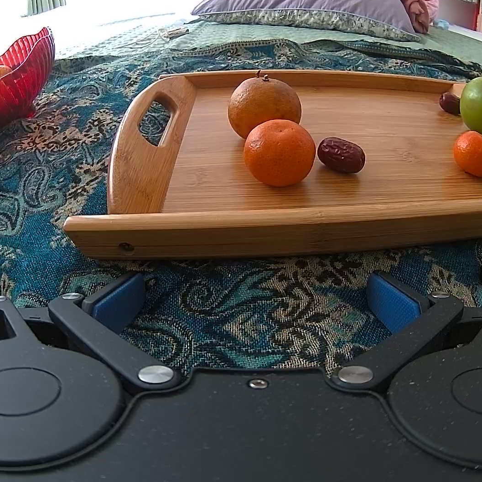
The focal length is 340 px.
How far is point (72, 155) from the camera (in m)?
0.25
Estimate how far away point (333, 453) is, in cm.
4.0
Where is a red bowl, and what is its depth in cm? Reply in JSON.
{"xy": [7, 100], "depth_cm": 28.9}
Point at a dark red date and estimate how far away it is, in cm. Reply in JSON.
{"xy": [341, 156], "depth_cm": 20.5}
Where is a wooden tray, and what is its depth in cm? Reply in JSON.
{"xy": [184, 197], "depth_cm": 19.5}
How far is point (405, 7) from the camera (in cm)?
88.3
